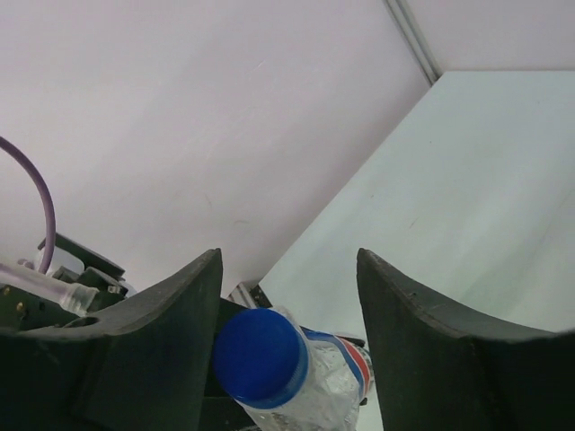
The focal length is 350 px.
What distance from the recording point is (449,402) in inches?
2.52

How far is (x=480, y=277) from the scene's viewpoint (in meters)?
0.513

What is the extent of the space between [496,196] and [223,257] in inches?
23.39

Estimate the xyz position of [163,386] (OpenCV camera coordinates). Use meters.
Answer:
(-0.030, 0.040, 0.083)

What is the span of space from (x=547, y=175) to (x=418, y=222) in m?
0.210

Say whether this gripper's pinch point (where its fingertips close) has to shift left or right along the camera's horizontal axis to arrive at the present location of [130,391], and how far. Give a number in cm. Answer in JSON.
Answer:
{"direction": "left", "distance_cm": 3.0}

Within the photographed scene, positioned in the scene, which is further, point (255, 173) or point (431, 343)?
point (255, 173)

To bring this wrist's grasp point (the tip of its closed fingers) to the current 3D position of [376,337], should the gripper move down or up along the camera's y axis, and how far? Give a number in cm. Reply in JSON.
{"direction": "down", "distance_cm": 2.2}

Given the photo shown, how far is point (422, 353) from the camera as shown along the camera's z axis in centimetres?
7.3

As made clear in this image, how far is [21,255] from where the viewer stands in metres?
0.670

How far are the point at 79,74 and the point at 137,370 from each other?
70.0 centimetres

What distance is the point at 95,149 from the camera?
26.10 inches

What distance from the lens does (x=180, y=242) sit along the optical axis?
80.1 centimetres

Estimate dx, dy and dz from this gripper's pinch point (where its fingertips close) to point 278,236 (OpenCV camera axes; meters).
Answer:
(-0.031, 0.031, 0.754)

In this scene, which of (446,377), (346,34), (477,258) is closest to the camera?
(446,377)

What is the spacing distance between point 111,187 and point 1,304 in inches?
21.49

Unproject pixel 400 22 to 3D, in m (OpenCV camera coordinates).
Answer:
(0.255, -0.457, 0.815)

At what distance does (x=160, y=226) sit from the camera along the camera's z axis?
76.9 centimetres

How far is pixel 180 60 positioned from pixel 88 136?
0.225m

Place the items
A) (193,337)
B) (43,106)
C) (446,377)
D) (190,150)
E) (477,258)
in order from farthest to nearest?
1. (190,150)
2. (43,106)
3. (477,258)
4. (193,337)
5. (446,377)

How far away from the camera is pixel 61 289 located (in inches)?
6.78

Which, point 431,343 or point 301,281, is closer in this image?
point 431,343

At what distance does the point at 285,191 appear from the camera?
34.11 inches

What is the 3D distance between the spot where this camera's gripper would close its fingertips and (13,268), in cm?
13.5

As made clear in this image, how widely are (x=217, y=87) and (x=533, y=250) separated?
62.3 centimetres

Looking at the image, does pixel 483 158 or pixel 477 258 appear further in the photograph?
pixel 483 158

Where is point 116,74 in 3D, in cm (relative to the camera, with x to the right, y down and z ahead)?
(-31.9, -26.2, 63.4)
